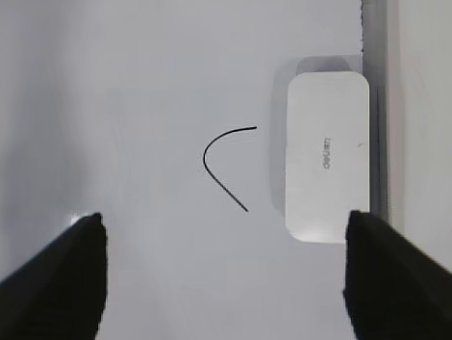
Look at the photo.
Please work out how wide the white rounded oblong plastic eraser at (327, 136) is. 6.1 centimetres
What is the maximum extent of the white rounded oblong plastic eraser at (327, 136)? 12.9 centimetres
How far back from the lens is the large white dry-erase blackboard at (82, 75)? 44.8 centimetres
